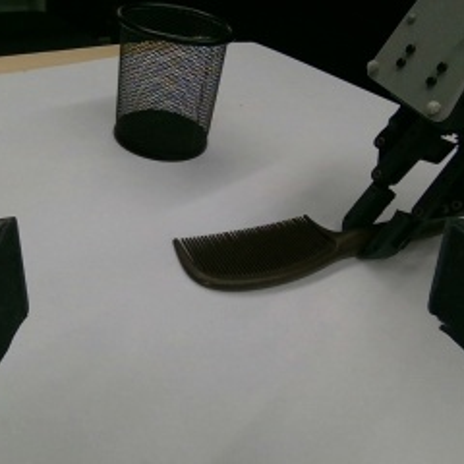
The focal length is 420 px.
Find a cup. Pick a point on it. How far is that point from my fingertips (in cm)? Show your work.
Where the fingertips would meet: at (238, 239), depth ≈ 11.2 cm
Cup: at (174, 37), depth ≈ 28.1 cm
Forward = object depth − fingertip depth = 28.1 − 11.2 = 16.9 cm
Right of the fingertips ≈ -2.7 cm
Down from the fingertips ≈ -13.3 cm
Straight-line distance = √(forward² + right² + down²) = √(16.9² + (-2.7)² + (-13.3)²) = 21.7 cm
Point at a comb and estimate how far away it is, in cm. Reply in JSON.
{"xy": [254, 258], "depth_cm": 26.7}
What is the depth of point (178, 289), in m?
0.242
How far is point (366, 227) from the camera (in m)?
0.295
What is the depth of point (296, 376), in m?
0.212
